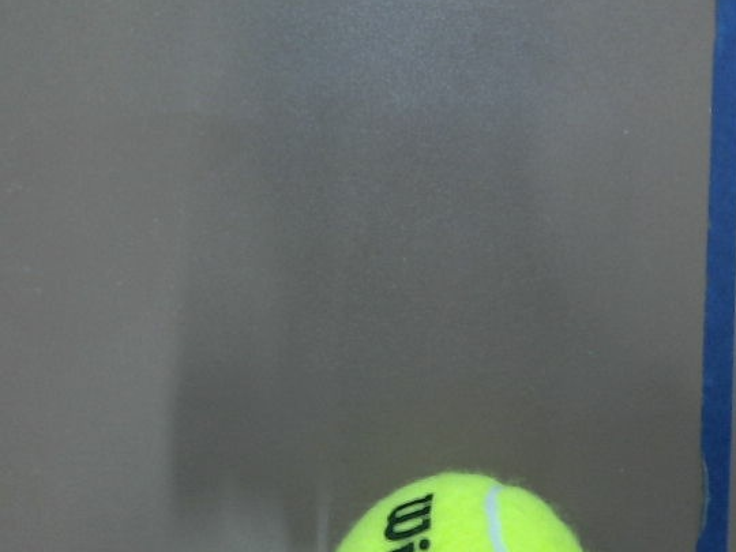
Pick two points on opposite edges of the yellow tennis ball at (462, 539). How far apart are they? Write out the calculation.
Physical size ≈ 5.7 cm
Endpoints: (344, 539), (577, 539)
Apparent size = 577 − 344 = 233 px
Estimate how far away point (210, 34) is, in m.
0.196
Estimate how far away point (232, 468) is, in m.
0.187
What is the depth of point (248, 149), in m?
0.194
